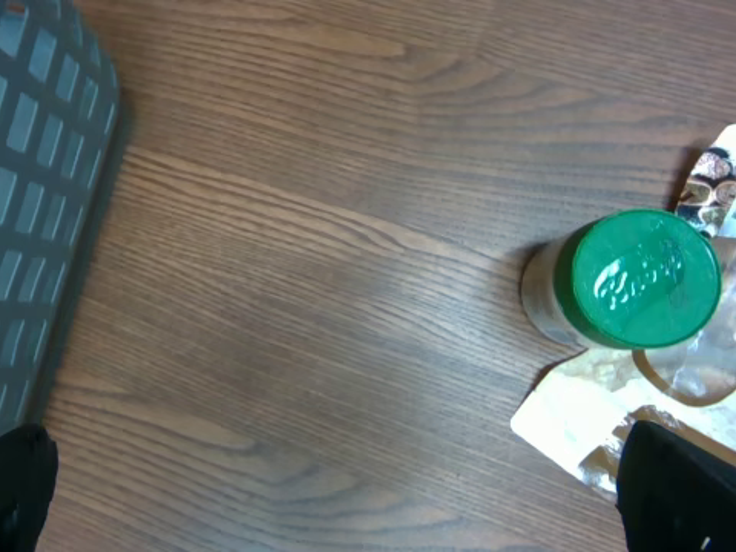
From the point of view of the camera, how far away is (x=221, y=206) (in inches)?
13.11

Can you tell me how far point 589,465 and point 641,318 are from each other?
0.373 feet

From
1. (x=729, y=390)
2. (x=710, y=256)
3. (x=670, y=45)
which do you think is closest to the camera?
(x=710, y=256)

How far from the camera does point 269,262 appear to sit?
328 mm

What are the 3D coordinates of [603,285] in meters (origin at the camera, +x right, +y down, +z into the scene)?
(0.107, 0.005, 0.239)

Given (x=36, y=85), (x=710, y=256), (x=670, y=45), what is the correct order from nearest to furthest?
1. (x=36, y=85)
2. (x=710, y=256)
3. (x=670, y=45)

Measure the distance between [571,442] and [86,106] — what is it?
0.341m

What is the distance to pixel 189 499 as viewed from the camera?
0.311 meters

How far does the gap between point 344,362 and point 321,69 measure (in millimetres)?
201

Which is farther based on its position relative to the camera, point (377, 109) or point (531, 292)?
point (377, 109)

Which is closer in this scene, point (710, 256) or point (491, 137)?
point (710, 256)

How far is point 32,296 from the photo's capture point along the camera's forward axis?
0.841ft

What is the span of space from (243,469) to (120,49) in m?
0.310

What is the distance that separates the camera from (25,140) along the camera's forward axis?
0.719ft

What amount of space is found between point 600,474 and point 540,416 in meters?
0.045

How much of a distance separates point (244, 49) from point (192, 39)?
40mm

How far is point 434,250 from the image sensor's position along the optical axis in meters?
0.328

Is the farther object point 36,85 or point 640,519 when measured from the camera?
point 36,85

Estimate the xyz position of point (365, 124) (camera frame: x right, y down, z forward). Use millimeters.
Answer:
(-2, -102, 339)

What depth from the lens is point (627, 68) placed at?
342 millimetres

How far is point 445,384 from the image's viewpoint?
0.317 metres

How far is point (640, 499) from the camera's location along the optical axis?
0.094 meters

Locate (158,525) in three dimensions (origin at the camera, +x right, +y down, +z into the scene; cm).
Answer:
(-13.6, 16.2, 30.9)
